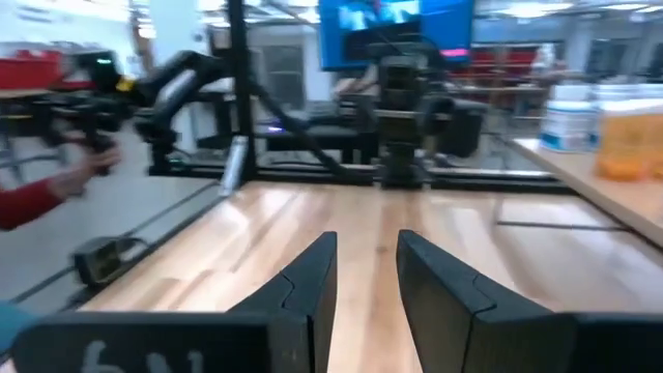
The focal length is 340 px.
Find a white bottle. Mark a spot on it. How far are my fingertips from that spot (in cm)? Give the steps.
Where the fingertips would meet: pixel (365, 248), depth ≈ 10.9 cm
White bottle: pixel (570, 118), depth ≈ 43.0 cm
Forward = object depth - fingertip depth = 43.0 - 10.9 = 32.1 cm
Right of the fingertips ≈ 29.4 cm
Down from the fingertips ≈ -11.1 cm
Total distance = √(forward² + right² + down²) = √(32.1² + 29.4² + (-11.1)²) = 44.9 cm
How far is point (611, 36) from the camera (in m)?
2.734
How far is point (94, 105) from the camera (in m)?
0.664
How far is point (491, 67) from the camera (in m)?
2.933
